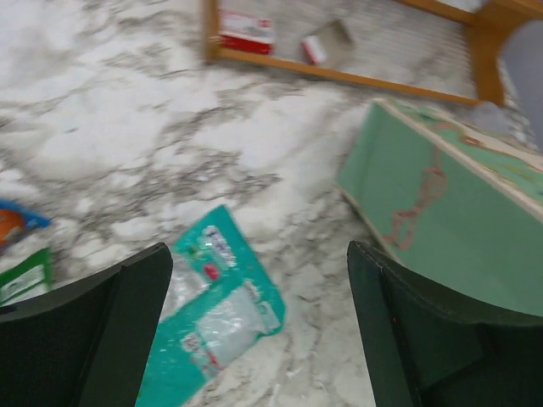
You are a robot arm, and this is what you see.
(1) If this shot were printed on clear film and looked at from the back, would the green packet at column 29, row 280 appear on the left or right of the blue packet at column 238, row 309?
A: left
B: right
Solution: B
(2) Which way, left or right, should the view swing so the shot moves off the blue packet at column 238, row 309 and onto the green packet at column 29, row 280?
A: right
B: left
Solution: B
